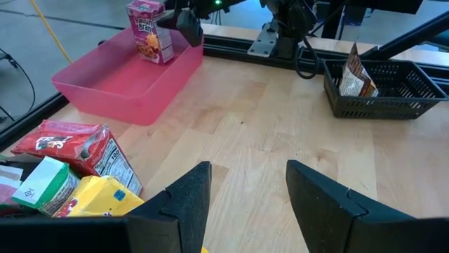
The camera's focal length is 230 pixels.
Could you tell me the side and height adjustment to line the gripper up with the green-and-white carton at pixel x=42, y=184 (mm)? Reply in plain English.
To aim the arm at the green-and-white carton, jog it 141 mm to the left and 36 mm down.
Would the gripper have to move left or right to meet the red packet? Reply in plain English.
The lateral correction needed for the red packet is to the left.
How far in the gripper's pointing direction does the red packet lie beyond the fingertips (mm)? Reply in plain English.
Along the gripper's pointing direction, the red packet lies ahead of the fingertips by 79 mm.
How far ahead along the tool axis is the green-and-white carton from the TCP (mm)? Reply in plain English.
The axial distance from the jaws to the green-and-white carton is 40 mm.
